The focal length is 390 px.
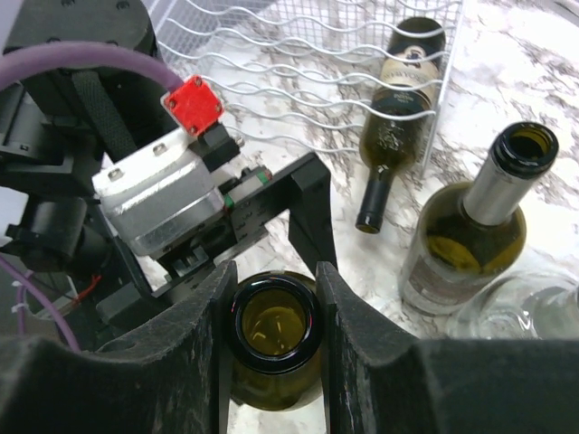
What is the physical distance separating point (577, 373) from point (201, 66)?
68.9cm

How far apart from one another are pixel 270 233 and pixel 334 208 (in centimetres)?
8.8

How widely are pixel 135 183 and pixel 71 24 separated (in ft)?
0.341

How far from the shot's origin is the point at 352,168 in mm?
526

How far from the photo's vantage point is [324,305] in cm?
11.6

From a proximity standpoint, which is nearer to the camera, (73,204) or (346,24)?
(73,204)

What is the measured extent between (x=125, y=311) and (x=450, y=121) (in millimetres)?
485

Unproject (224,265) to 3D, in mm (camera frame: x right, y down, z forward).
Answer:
(-23, 17, 138)

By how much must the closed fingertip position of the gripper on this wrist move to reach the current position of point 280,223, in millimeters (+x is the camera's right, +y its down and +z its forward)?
(-8, -11, 361)

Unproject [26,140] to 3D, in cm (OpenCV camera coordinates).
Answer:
(-16.1, -4.7, 24.1)

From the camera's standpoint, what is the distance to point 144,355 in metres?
0.065

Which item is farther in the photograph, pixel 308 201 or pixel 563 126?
pixel 563 126

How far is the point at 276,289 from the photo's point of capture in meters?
0.119

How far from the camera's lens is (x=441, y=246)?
0.902ft

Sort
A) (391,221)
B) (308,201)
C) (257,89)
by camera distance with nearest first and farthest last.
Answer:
(308,201)
(391,221)
(257,89)

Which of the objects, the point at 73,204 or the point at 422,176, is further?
the point at 422,176

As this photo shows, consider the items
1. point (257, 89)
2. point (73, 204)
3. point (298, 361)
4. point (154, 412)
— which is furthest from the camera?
point (257, 89)

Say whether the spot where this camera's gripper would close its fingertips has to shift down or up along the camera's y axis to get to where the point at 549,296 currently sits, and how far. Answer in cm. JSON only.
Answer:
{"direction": "down", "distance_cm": 3.6}

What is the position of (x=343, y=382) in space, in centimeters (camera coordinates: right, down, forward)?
(1.1, 3.4, 8.0)

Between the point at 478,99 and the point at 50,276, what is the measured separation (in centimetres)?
63.2

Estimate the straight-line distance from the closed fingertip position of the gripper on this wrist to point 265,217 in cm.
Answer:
9.4

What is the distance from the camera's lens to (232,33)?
0.666 m

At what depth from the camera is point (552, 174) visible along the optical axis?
478 mm

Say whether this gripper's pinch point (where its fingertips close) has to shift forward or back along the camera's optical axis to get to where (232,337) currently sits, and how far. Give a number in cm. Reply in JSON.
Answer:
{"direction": "back", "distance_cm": 3.2}

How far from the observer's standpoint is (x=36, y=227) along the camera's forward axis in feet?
1.296

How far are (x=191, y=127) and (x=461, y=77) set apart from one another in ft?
1.707

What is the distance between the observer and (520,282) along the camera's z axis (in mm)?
299
